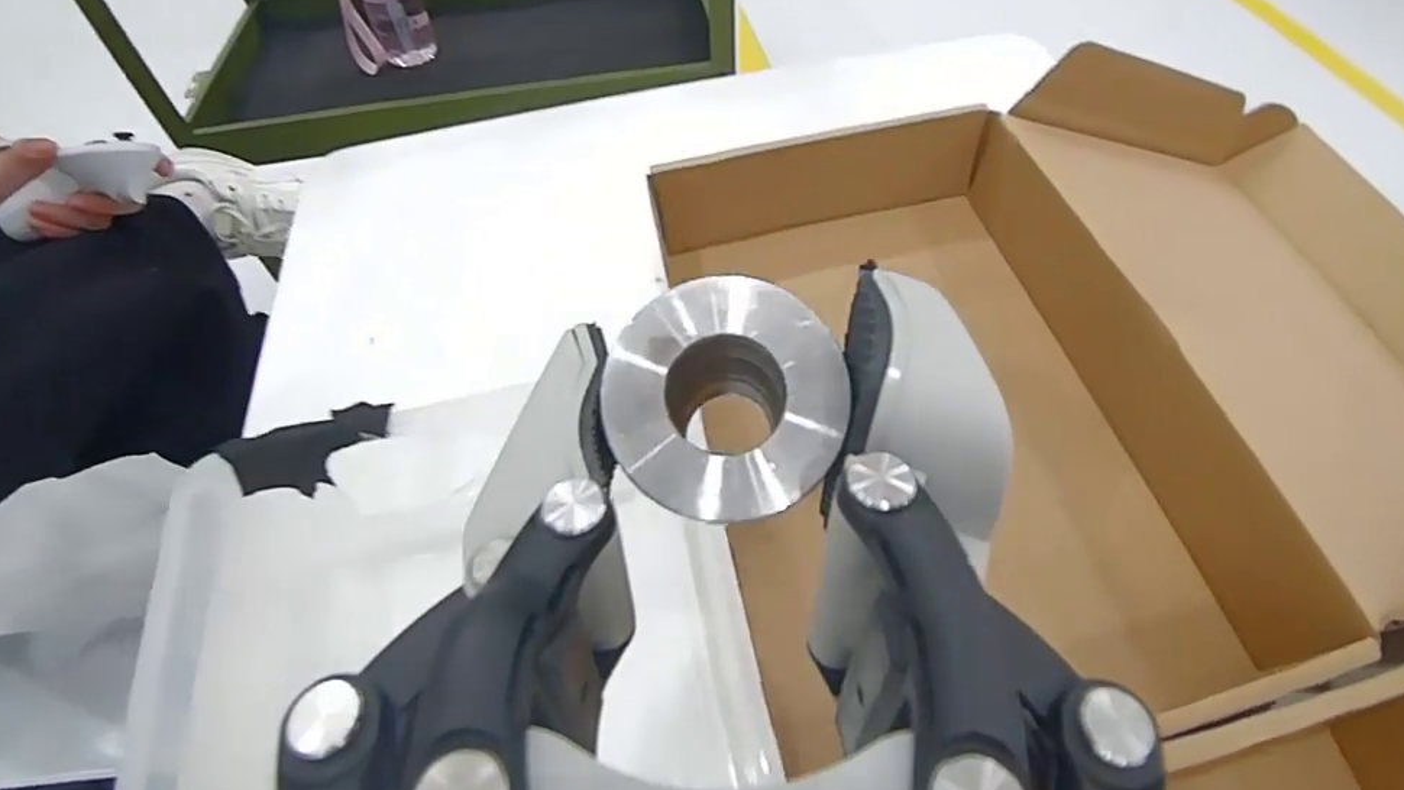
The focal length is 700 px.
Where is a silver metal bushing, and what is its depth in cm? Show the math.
Location: (662, 365)
Endpoints: (638, 312), (813, 487)
Apparent size = √((813 - 638)² + (487 - 312)²) = 247 px
Actual size ≈ 4.1 cm
Distance from the camera = focal length · actual size / apparent size = 700 · 4.1 / 247 = 11.6 cm
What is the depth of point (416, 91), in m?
0.878
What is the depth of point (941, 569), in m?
0.079
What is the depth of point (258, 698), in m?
0.289
